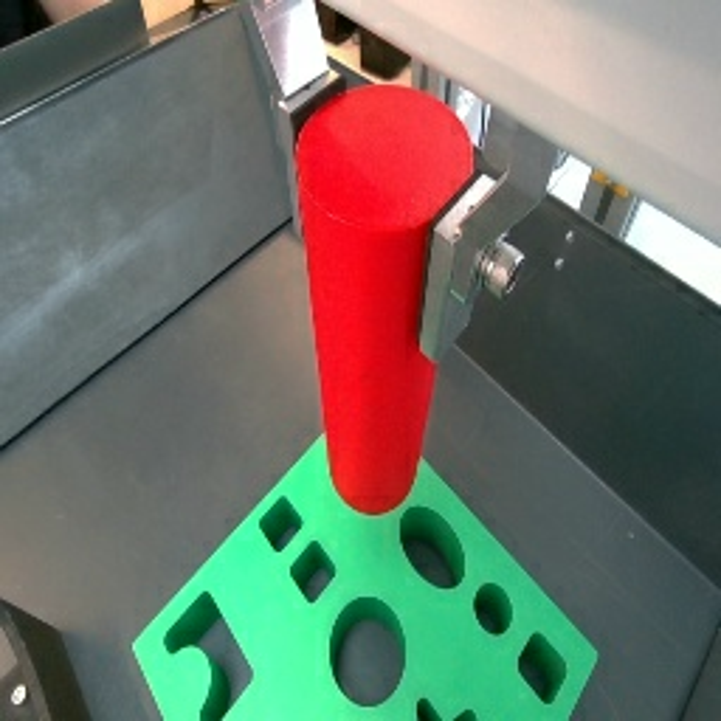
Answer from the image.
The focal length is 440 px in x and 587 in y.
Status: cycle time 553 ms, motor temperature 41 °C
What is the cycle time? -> 553 ms
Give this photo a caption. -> A gripper holds a red cylinder above a green board with shaped holes.
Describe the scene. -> Two metal gripper jaws hold a tall red cylinder upright. Below it, a green board with round, square and other shaped cutouts rests on a dark grey surface. Grey panels stand around the work area, with a bright background beyond.
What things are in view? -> A red cylinder, metal gripper jaws, a green board with cutouts, a dark grey surface and grey panels are in view.
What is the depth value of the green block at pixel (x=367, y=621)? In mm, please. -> roughly 351 mm
